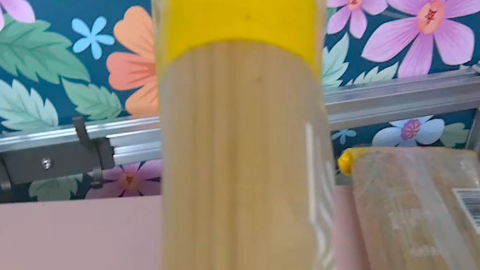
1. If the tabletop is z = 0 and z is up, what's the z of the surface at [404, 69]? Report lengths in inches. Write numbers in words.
zero inches
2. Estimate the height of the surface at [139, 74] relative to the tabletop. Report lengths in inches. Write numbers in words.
one inch
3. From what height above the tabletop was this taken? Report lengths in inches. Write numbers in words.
seven inches
